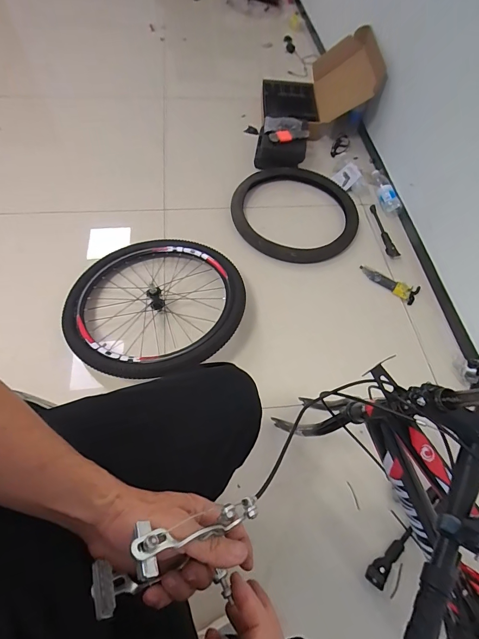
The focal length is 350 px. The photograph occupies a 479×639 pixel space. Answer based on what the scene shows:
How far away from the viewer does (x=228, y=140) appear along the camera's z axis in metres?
1.61

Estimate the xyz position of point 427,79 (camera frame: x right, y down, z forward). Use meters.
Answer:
(0.622, -0.794, 1.158)

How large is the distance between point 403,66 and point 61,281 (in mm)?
1642

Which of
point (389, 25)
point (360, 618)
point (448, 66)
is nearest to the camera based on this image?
point (360, 618)

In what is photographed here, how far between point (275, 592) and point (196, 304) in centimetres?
75.9

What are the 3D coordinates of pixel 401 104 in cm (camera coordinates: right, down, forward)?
(59.2, -78.9, 128.1)

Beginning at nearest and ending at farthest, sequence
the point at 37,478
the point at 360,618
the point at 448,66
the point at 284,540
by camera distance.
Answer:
the point at 37,478, the point at 360,618, the point at 284,540, the point at 448,66

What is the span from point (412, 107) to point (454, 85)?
0.524 ft

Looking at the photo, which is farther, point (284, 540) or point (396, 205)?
point (396, 205)

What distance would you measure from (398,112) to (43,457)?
5.042ft

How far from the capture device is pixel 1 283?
1565 mm

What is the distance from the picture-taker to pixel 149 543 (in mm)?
263

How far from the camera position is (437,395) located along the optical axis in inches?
16.67

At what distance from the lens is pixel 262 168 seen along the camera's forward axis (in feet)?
4.64

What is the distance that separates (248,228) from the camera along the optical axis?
128.1 cm

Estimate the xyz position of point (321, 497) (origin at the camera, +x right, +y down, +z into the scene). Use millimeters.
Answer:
(206, 446, 874)

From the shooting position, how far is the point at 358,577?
785 mm

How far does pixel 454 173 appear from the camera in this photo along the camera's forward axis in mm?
1078

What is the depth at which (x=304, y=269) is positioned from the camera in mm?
1212

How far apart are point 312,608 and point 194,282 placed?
2.896 ft

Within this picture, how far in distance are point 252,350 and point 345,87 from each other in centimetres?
114.2

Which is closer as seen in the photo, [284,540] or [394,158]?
[284,540]

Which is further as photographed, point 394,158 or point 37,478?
point 394,158
